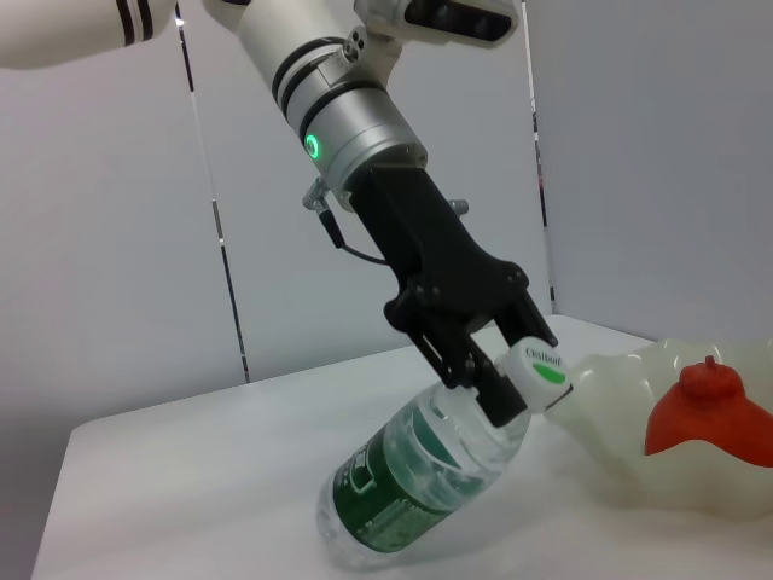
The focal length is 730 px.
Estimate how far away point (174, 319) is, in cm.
84.0
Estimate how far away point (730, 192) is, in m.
0.647
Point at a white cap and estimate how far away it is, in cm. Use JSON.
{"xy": [533, 365], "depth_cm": 35.5}
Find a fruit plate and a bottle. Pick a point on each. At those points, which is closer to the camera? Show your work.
Fruit plate: at (619, 389), depth ≈ 55.7 cm
Bottle: at (439, 453), depth ≈ 36.3 cm
Depths: 36.3 < 55.7
Answer: bottle
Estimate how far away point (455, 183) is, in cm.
90.3
